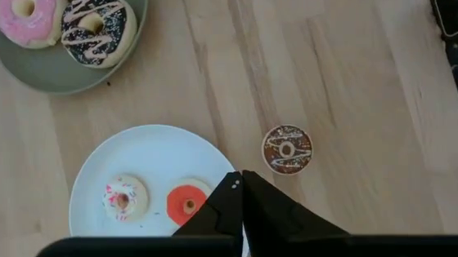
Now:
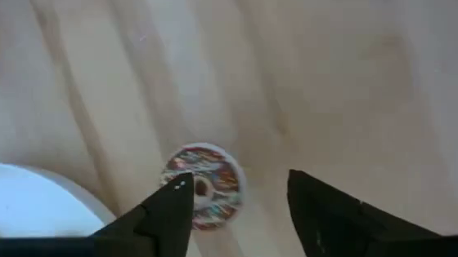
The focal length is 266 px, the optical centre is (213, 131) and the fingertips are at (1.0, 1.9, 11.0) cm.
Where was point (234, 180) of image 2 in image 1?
[308, 143]
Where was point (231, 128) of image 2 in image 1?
[306, 118]
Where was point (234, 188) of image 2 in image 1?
[309, 147]
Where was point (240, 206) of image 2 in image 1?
[310, 158]
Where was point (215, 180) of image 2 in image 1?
[299, 143]
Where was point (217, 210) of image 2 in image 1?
[299, 160]
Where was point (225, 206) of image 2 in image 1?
[303, 158]
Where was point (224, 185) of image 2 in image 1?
[304, 146]
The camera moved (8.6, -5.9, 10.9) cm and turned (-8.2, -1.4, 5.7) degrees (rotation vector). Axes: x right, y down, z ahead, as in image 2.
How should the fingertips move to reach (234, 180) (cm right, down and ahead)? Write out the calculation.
Same point in image 1: (308, 143)
Lens distortion: small
Without the rotation = (308, 143) rotated by (8.2, 1.4, -5.7) degrees = (315, 95)
Disparity in y = 95 - 180 = -85 px
Pixels from centre = 95 - 131 = -36 px
Depth = (focal length * move down - pixels from centre * move ahead) / disparity = (266 * (-5.9) - (-36) * 10.9) / (-85) = (-1569.4 - (-392.4)) / (-85) = -1177 / (-85) = 13.8 cm
Right of the camera = (x - centre x) * depth / focal length = (234 - 213) * 13.8 / 266 = 1.1 cm
Down from the camera = (y - centre y) * depth / focal length = (180 - 131) * 13.8 / 266 = 2.5 cm
From the fingertips = (right, down, depth) - fingertips = (1.1, 2.5, 13.8) - (1.0, 1.9, 11.0) = (0.1, 0.6, 2.8) cm
Between the fingers? no
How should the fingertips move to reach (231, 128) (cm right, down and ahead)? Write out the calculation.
Same point in image 1: (306, 118)
Lens distortion: small
Without the rotation = (306, 118) rotated by (8.2, 1.4, -5.7) degrees = (312, 69)
Disparity in x = 312 - 231 = 81 px
Pixels from centre = 312 - 213 = 99 px
Depth = (focal length * move right - pixels from centre * move ahead) / disparity = (266 * 8.6 - 99 * 10.9) / 81 = (2287.6 - 1079.1) / 81 = 1208.5 / 81 = 14.9 cm
Right of the camera = (x - centre x) * depth / focal length = (231 - 213) * 14.9 / 266 = 1.0 cm
Down from the camera = (y - centre y) * depth / focal length = (128 - 131) * 14.9 / 266 = -0.2 cm
From the fingertips = (right, down, depth) - fingertips = (1.0, -0.2, 14.9) - (1.0, 1.9, 11.0) = (0.0, -2.1, 3.9) cm
Between the fingers? no
